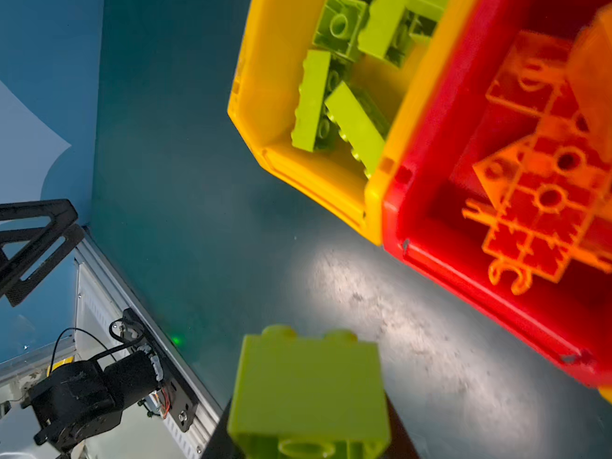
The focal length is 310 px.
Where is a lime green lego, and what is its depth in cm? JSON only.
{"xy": [308, 427], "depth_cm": 6.4}
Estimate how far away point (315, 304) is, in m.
0.29
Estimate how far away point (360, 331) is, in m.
0.27
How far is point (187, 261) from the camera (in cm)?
40.7
